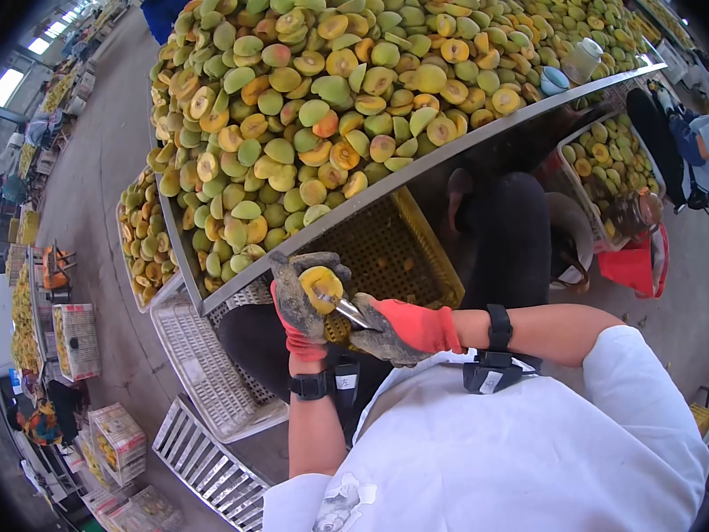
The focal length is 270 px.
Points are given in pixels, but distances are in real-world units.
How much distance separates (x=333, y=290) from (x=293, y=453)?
238 millimetres

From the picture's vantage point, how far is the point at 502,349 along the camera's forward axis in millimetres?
256

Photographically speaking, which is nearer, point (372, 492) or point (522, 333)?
point (372, 492)

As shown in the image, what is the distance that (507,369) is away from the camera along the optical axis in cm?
25.7

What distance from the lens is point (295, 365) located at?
0.33 m

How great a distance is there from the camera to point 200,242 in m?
0.56

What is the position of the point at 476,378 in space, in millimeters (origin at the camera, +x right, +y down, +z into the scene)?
(132, 121, 256)

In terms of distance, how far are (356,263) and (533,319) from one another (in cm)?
68.5

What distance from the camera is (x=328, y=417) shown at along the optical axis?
326mm

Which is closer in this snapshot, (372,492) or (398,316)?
(372,492)

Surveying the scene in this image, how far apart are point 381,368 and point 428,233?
0.33 m

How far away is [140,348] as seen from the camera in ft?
3.47

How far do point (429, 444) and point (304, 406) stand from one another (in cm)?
17.8

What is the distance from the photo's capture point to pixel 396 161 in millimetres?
461

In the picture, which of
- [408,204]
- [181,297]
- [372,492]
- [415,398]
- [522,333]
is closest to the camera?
[372,492]

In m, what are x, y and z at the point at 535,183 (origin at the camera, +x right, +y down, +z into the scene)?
(0.318, -0.148, 0.387)

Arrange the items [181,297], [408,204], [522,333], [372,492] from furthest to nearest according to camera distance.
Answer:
1. [181,297]
2. [408,204]
3. [522,333]
4. [372,492]

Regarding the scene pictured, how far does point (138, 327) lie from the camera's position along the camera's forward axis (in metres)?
1.07

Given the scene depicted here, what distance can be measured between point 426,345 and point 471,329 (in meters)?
0.05

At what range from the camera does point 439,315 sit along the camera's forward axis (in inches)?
11.69

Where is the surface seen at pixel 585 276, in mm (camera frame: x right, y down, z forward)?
(604, 19, 521)

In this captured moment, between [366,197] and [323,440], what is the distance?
0.39 m

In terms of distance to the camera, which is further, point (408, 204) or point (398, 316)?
point (408, 204)
